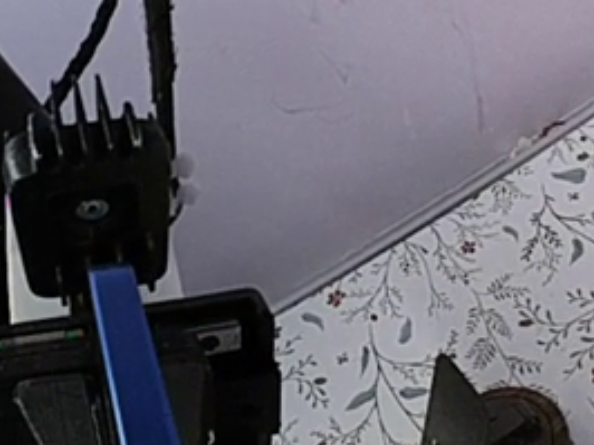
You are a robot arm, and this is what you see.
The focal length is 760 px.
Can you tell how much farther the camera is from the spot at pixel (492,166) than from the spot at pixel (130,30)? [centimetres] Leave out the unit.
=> 18.6
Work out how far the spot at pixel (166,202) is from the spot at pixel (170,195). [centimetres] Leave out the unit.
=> 0.3
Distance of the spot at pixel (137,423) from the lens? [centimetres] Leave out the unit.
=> 9.8
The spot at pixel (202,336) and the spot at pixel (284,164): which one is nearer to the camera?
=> spot at pixel (202,336)
